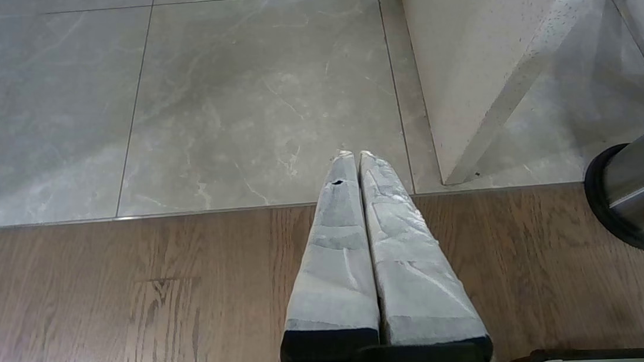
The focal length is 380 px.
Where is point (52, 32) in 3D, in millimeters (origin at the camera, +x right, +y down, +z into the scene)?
(-702, -389, 997)

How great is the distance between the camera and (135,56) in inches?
37.56

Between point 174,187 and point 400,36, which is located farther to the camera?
point 400,36

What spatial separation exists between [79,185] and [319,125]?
52.3 cm

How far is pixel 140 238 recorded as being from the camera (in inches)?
29.45

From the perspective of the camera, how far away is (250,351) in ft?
2.153

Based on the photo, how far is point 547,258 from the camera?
0.716 metres

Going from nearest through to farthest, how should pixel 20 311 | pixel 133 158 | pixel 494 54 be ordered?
pixel 494 54, pixel 20 311, pixel 133 158

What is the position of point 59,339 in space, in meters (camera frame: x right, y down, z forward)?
(-0.466, 0.281, 0.674)

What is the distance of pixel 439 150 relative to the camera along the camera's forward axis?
78.0 centimetres

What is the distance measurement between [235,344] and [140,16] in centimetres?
86.6

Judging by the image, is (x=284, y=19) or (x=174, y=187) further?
(x=284, y=19)

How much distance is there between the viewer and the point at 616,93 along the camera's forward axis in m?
0.870

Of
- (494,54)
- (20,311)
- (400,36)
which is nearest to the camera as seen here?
(494,54)

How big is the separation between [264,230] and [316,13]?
599 mm

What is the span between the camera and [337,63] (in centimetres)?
92.8

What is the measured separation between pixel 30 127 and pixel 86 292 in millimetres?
430

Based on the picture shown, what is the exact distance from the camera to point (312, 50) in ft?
3.112

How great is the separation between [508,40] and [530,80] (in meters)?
0.060

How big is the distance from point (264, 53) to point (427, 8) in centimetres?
39.4

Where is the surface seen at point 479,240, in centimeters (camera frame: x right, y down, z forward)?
(30.3, 11.4, 73.4)

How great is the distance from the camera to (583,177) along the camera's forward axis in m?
0.783

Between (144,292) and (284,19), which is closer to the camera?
(144,292)
